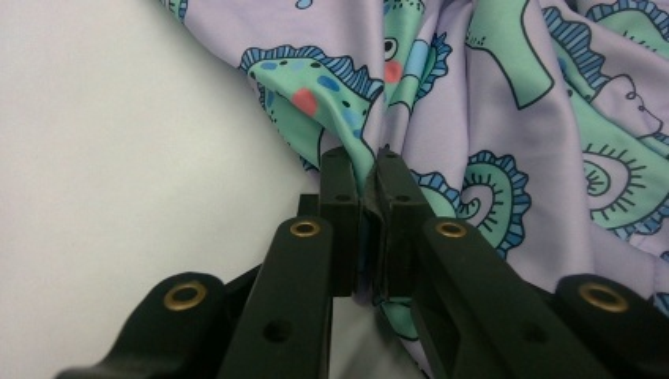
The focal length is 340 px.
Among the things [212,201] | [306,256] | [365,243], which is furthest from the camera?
[212,201]

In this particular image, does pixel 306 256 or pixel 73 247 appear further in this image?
pixel 73 247

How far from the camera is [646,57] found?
0.140 meters

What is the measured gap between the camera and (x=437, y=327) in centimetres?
7.2

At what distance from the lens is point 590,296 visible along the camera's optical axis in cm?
6.0

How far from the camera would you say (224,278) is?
101mm

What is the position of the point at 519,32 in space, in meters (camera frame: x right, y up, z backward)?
(0.065, 0.056, -0.120)

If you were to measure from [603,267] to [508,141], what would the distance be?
0.156 feet

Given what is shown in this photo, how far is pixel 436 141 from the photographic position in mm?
111

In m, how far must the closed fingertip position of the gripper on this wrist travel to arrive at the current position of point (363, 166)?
0.013

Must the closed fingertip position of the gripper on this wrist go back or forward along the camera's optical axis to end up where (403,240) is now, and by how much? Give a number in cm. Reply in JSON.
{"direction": "back", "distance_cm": 3.1}

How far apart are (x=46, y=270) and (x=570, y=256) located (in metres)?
0.151

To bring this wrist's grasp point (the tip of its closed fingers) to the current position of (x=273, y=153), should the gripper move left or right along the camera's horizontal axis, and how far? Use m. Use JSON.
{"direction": "left", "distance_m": 0.031}

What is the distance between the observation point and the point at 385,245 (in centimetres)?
8.3

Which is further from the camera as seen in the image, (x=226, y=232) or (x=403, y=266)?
(x=226, y=232)

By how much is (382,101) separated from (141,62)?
4.09 inches

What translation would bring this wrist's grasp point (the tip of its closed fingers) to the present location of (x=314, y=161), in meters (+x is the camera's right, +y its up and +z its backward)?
(-0.016, 0.011, 0.003)

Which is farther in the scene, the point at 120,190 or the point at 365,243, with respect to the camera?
the point at 120,190

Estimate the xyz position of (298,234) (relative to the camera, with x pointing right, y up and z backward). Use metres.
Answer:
(-0.008, -0.009, -0.072)

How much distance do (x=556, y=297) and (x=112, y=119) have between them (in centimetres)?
14.8

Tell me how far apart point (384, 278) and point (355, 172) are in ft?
0.108

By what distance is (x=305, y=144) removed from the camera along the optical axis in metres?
0.110

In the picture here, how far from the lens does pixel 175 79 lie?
0.138m

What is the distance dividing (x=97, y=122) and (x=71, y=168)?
20mm

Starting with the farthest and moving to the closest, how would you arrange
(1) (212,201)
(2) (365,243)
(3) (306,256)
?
(1) (212,201)
(2) (365,243)
(3) (306,256)

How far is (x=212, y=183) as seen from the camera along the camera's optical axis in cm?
11.6

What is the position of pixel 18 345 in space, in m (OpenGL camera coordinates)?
(-0.085, -0.042, -0.092)
